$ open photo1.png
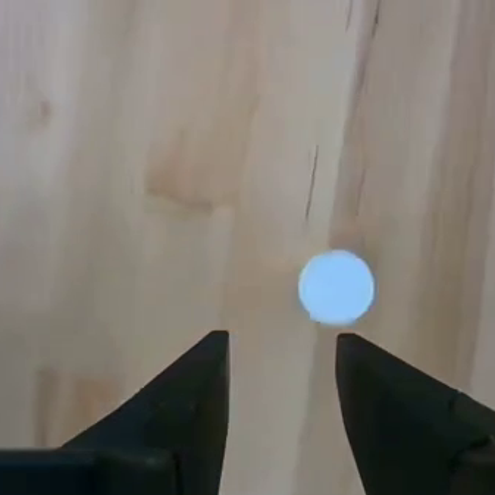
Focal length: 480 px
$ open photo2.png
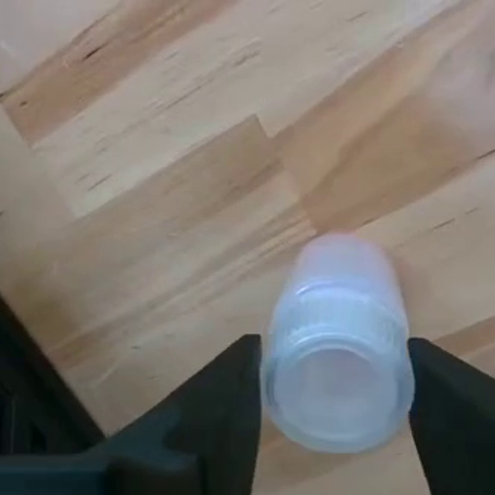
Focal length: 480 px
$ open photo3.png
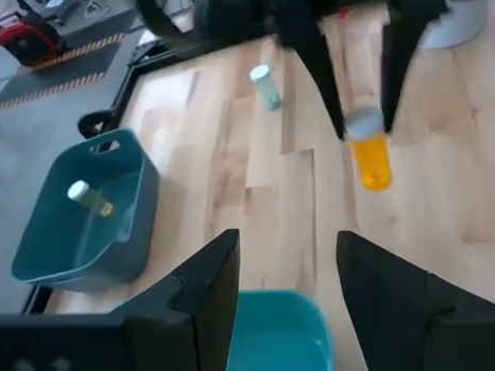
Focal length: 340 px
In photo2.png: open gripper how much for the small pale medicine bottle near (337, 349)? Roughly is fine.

Approximately 30 millimetres.

